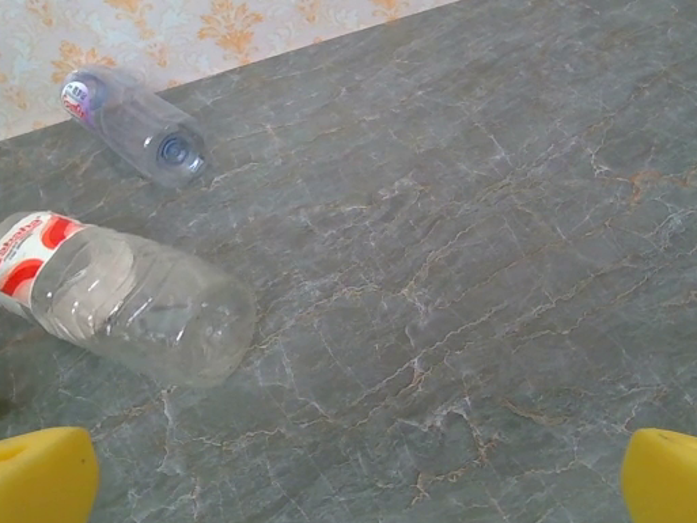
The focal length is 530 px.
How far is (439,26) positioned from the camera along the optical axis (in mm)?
456

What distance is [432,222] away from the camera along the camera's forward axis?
32.5 cm

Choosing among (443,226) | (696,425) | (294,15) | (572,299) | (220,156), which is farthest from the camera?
(294,15)

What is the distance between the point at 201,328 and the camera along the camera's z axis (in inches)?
10.34

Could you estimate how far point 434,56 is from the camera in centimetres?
43.1

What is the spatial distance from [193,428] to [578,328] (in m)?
0.203

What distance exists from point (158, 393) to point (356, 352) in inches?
4.49

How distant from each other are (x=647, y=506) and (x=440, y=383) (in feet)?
0.576

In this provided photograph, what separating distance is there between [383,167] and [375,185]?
18 mm

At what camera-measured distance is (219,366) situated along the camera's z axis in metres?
0.285

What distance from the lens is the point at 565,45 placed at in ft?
1.313

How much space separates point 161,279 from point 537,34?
343 mm

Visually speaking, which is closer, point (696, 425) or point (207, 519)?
point (696, 425)

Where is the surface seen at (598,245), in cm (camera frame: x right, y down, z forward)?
(13.7, -0.9, 28.7)

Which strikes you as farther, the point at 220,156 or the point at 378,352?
the point at 220,156

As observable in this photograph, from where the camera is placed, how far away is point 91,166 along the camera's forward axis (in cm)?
45.0

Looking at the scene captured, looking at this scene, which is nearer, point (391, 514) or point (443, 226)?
point (391, 514)

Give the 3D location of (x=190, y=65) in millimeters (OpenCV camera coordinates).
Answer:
(-147, -183, 494)

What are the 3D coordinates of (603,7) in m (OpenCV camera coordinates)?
(0.206, -0.205, 0.418)

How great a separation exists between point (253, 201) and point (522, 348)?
0.208 meters

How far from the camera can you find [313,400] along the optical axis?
0.894 feet

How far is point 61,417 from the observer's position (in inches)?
11.90

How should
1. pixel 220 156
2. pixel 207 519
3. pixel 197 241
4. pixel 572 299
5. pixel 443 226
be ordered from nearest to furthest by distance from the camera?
pixel 207 519
pixel 572 299
pixel 443 226
pixel 197 241
pixel 220 156
